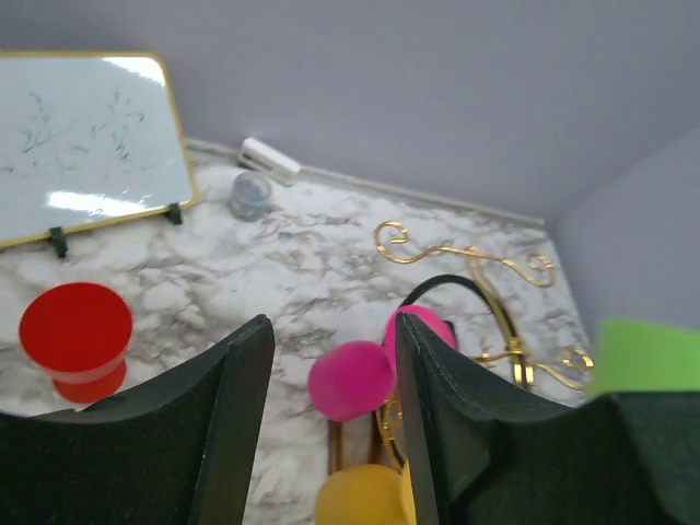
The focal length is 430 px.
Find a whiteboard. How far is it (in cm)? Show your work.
Position in the image: (93, 158)
Edge pixels: (97, 55), (97, 225)
Apparent span = 225 - 55 = 170 px
True span ≈ 21.6 cm
Depth = focal length · true span / apparent span = 430 · 21.6 / 170 = 54.6 cm
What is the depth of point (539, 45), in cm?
62.2
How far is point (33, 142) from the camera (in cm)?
50.6
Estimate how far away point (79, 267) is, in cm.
54.6
